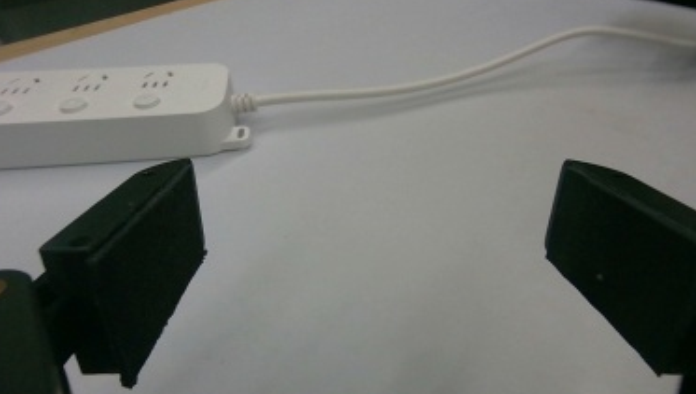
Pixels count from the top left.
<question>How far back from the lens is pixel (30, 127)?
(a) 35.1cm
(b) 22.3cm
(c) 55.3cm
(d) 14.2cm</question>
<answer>b</answer>
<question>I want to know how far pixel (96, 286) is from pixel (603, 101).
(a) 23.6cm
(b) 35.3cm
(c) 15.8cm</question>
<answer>b</answer>
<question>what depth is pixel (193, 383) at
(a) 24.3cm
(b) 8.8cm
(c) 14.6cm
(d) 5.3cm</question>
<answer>c</answer>
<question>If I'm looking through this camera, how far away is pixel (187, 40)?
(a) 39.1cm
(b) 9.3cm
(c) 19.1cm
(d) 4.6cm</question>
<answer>a</answer>
